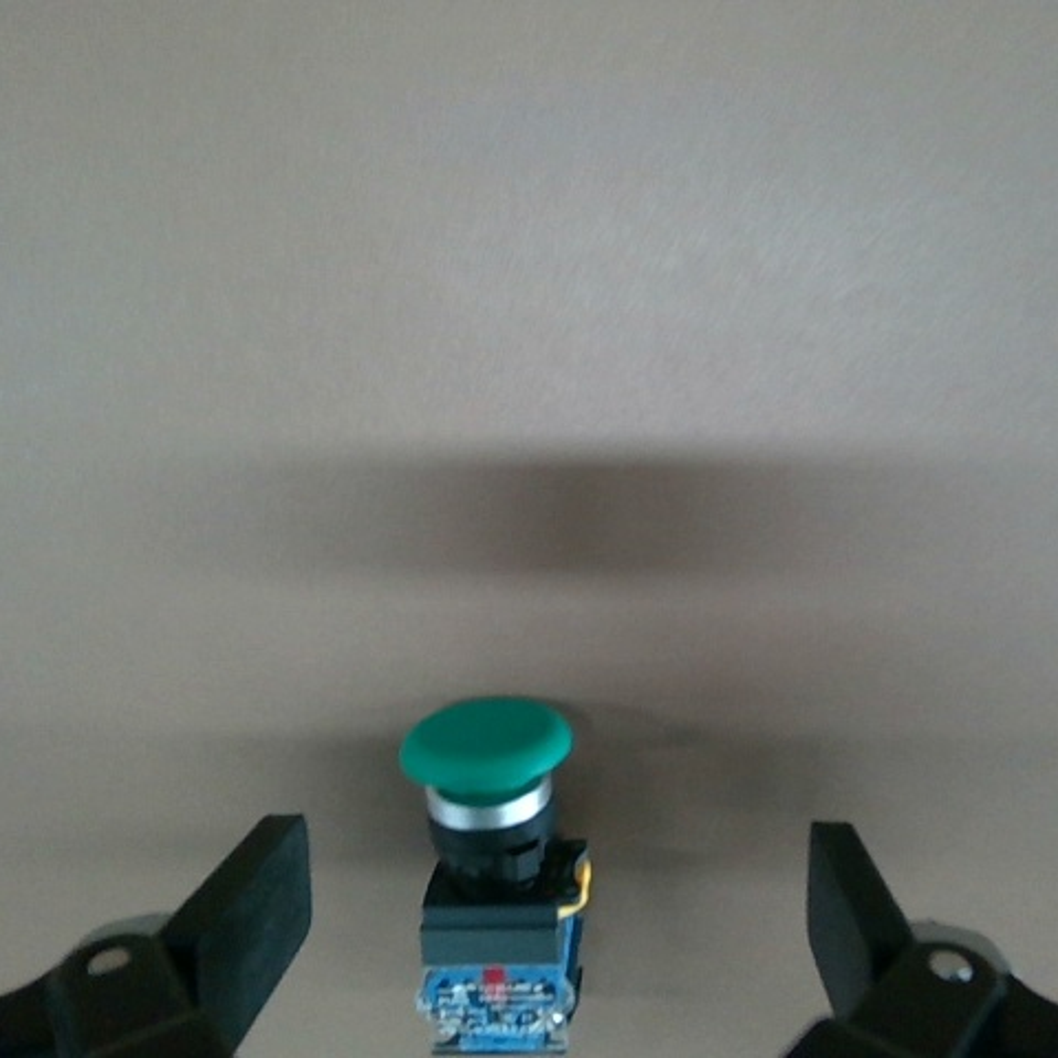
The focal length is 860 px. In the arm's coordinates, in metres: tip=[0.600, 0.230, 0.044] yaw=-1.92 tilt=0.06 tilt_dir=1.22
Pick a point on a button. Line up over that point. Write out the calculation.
Button: at (490, 847)
Where the gripper would land: (589, 745)
Error right in the picture ≈ -0.020 m
Error up in the picture ≈ -0.014 m
Picture right, in the arm's axes = (cos(yaw), sin(yaw)) = (cos(-1.92), sin(-1.92)) = (-0.342, -0.940)
Picture up, in the arm's axes = (-sin(yaw), cos(yaw)) = (0.940, -0.342)
Move = error right · picture right + error up · picture up = -0.020 · (-0.342, -0.940) + (-0.014) · (0.940, -0.342) = (-0.006, 0.024) m
New position = tip + move = (0.600, 0.230) + (-0.006, 0.024) = (0.594, 0.254) m
Distance to move = √((-0.006)² + 0.024²) = 0.025 m
Lined up already (within 0.02 m)? 0.025 ≥ 0.02, so no
